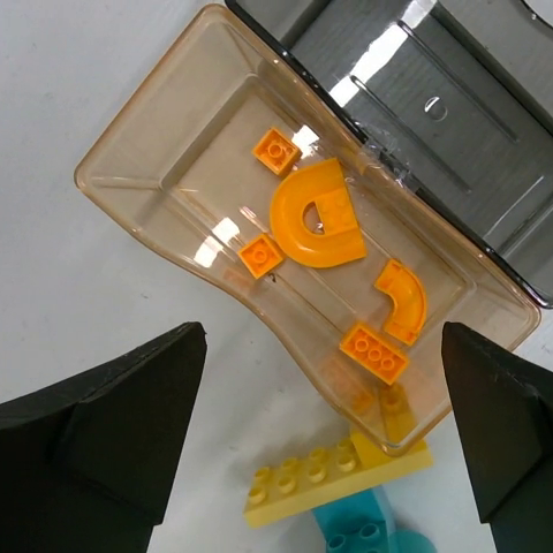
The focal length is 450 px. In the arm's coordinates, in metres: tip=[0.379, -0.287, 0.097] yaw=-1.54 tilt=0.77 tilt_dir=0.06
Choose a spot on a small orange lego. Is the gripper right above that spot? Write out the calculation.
Small orange lego: at (279, 154)
Spot straight below the gripper: (329, 295)
Offset right in the image ≈ -0.021 m
Offset up in the image ≈ 0.067 m
Image right, in the arm's axes = (cos(yaw), sin(yaw)) = (cos(-1.54), sin(-1.54)) = (0.031, -1.000)
Image up, in the arm's axes = (-sin(yaw), cos(yaw)) = (1.000, 0.031)
Move = offset right · image right + offset up · image up = -0.021 · (0.031, -1.000) + 0.067 · (1.000, 0.031) = (0.066, 0.023) m
Goal = tip + move = (0.379, -0.287) + (0.066, 0.023) = (0.445, -0.264) m
Distance to move = √(0.066² + 0.023²) = 0.070 m
Lined up (within 0.02 m)? 0.070 ≥ 0.02, so no
